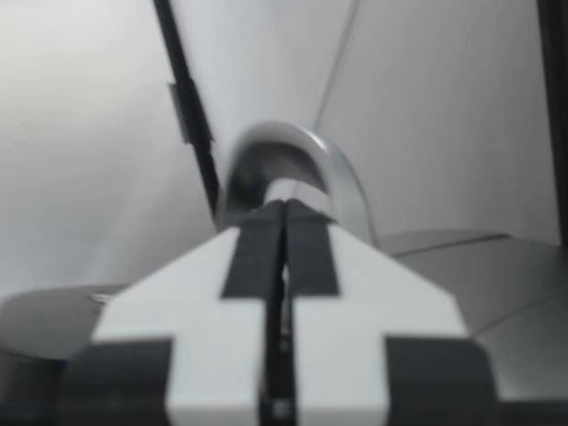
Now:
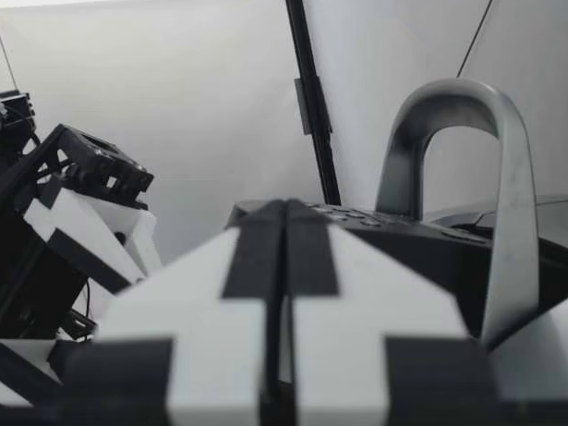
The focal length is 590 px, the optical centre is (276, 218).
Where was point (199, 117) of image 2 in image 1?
[61, 131]
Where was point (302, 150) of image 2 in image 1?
[182, 161]
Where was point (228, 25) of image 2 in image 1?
[87, 25]
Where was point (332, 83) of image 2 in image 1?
[208, 87]
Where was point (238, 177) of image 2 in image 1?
[113, 195]
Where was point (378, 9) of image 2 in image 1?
[245, 6]
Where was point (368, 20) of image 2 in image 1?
[236, 18]
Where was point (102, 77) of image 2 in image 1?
out of view
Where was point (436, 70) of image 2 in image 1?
[310, 74]
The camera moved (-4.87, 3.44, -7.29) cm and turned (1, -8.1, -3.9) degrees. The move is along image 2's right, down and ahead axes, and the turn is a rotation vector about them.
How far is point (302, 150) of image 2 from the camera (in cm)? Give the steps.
In image 1: (182, 161)
Lens distortion: small
With the camera's turn undone = (182, 161) rotated by (-1, 8.1, 3.9) degrees = (270, 169)
Shift in x = 270 - 302 = -32 px
Pixels from centre = 270 - 276 = -6 px
Depth = (focal length * move right - pixels from centre * move ahead) / shift = (590 * (-4.87) - (-6) * (-7.29)) / (-32) = (-2873.3 - 43.74) / (-32) = -2917.04 / (-32) = 91.2 cm
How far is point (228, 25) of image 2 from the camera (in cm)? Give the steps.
In image 1: (87, 25)
Lens distortion: small
With the camera's turn undone = (87, 25) rotated by (-1, 8.1, 3.9) degrees = (189, 33)
Shift in x = 189 - 228 = -39 px
Pixels from centre = 189 - 276 = -87 px
Depth = (focal length * move right - pixels from centre * move ahead) / shift = (590 * (-4.87) - (-87) * (-7.29)) / (-39) = (-2873.3 - 634.23) / (-39) = -3507.53 / (-39) = 89.9 cm
